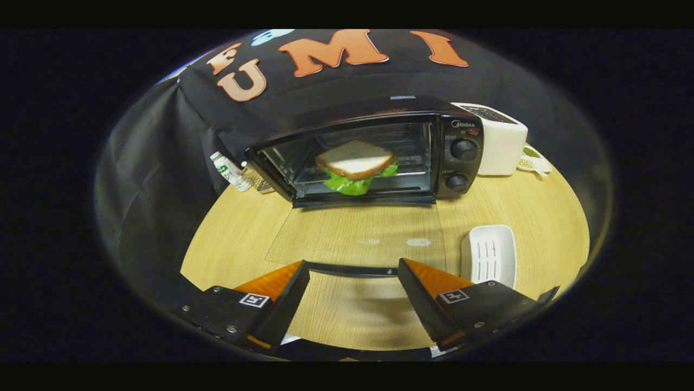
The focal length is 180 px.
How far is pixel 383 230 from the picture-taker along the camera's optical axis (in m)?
0.307

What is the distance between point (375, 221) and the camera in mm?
322

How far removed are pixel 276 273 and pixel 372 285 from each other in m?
0.178

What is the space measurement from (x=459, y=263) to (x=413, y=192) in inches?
6.26

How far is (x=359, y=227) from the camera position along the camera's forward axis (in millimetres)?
326

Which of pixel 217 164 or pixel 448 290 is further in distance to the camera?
pixel 217 164

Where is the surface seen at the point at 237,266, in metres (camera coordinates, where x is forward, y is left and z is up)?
(0.358, 0.291, -0.186)

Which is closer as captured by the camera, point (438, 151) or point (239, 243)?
point (438, 151)

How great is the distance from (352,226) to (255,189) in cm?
39.3

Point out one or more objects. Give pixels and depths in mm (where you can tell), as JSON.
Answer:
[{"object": "white tray", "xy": [489, 254]}, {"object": "white appliance", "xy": [501, 141]}, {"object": "control knobs", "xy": [463, 149], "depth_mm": 179}, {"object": "sandwich", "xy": [355, 165], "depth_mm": 276}, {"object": "counter", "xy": [548, 212]}, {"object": "glass door", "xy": [358, 238]}]

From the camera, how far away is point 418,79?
0.433 m

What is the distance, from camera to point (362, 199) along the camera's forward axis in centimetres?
34.0

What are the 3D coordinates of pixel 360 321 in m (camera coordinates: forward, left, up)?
(0.209, -0.014, -0.203)

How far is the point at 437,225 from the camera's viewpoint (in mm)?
276

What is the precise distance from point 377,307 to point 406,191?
0.226m

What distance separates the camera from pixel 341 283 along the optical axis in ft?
0.863

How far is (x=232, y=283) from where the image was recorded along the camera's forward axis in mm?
327

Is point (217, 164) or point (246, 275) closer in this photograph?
point (246, 275)
